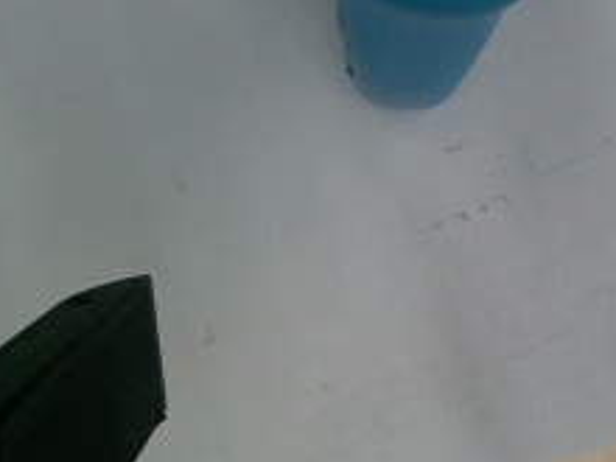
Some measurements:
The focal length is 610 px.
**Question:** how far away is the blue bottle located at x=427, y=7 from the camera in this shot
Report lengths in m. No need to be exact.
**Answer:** It's about 0.10 meters away.

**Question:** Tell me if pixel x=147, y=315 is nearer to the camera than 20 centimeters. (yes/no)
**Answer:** yes

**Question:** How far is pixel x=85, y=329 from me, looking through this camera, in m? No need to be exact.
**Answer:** It's 0.08 meters away.

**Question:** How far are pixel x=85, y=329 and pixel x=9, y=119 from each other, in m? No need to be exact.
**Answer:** It comes to 0.21 meters.

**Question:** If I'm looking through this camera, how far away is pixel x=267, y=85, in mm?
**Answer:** I'd estimate 251 millimeters.

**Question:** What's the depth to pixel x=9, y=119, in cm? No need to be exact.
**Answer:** I'd estimate 26 centimeters.

